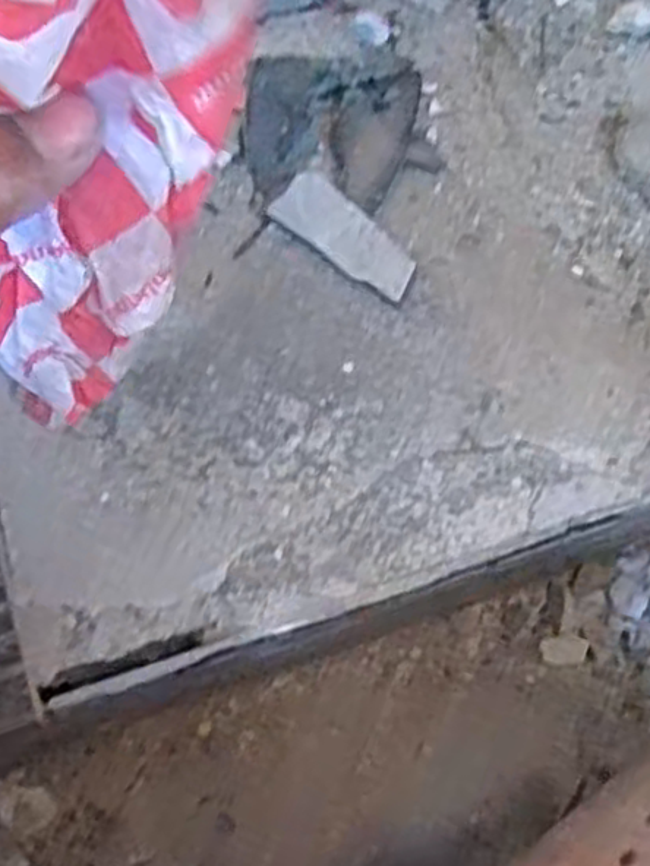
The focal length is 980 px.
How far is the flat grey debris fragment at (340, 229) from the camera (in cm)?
45.1
